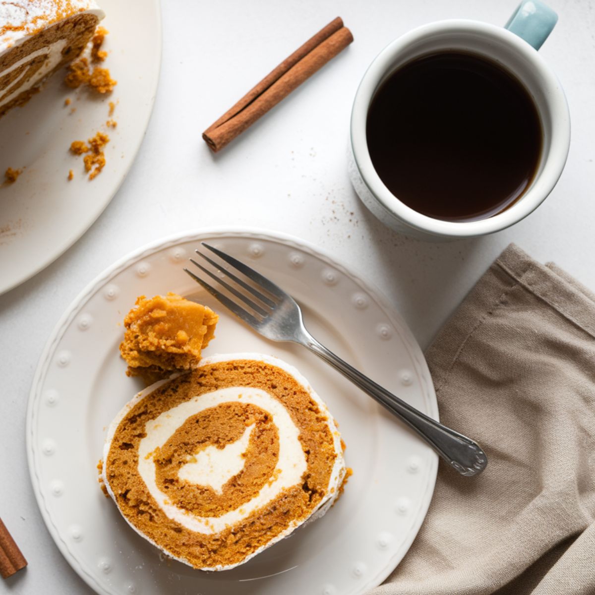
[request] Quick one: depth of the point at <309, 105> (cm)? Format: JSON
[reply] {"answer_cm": 47.5}
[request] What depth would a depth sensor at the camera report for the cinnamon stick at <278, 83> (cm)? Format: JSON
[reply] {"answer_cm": 46.8}
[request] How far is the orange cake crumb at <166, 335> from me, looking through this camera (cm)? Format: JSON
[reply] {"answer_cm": 42.7}
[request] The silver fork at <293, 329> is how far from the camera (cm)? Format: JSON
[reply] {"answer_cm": 46.1}
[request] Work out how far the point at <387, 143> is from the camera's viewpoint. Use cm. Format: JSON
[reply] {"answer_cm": 42.7}
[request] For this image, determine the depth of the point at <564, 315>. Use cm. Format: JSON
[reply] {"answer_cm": 46.1}
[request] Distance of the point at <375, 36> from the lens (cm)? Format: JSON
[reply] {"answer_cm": 47.6}
